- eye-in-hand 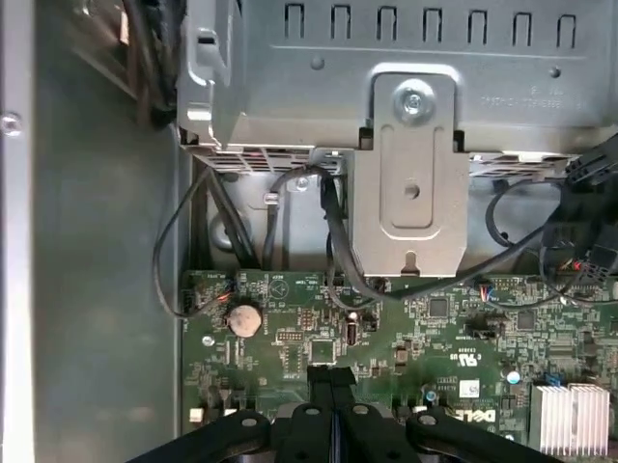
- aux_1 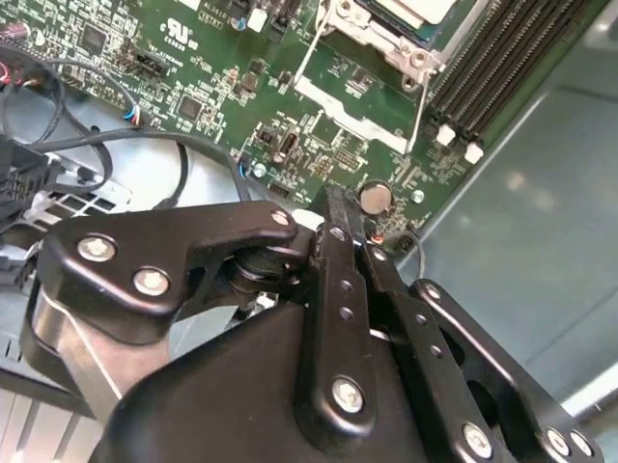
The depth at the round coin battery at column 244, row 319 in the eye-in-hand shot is 239 millimeters.
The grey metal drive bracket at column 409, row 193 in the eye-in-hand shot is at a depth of 161 millimeters.
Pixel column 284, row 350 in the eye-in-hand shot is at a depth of 247 millimeters.
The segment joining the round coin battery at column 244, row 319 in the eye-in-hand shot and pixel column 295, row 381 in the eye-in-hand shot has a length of 54 millimeters.
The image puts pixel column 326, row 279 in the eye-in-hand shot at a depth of 245 millimeters.
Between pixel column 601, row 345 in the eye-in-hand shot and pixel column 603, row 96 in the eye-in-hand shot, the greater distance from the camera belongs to pixel column 601, row 345 in the eye-in-hand shot.
